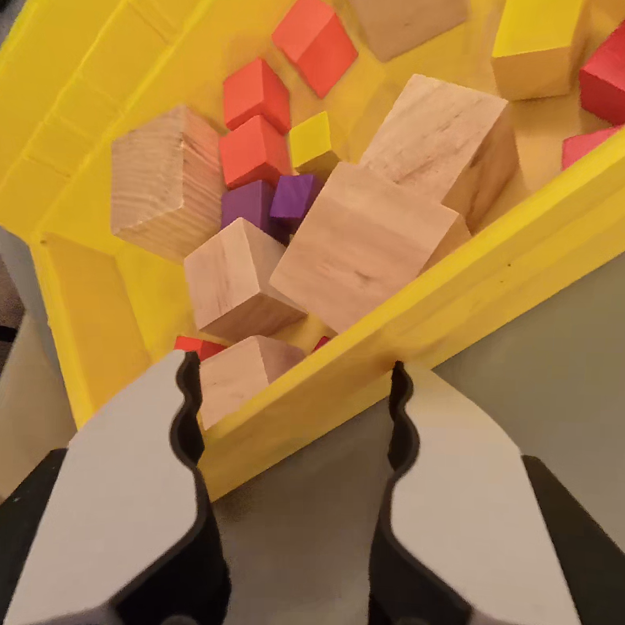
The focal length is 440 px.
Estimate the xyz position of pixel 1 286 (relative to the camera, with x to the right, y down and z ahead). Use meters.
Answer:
(-1.310, -0.085, 1.855)

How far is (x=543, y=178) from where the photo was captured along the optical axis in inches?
7.20

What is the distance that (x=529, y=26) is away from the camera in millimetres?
178

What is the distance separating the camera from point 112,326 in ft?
0.82

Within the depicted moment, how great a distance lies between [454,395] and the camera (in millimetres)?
107

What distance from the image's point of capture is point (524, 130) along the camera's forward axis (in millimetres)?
192

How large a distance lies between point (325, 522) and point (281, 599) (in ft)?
0.15

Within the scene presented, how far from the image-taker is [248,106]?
9.21 inches

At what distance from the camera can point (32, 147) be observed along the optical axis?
237 millimetres

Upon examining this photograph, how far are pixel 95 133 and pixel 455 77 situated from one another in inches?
6.91

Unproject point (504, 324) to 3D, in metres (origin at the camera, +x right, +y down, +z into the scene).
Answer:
(0.073, 0.008, 0.177)

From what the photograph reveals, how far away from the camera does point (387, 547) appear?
6.6 cm

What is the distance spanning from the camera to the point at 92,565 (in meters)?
0.06

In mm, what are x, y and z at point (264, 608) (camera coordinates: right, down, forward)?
(-24, 145, 191)
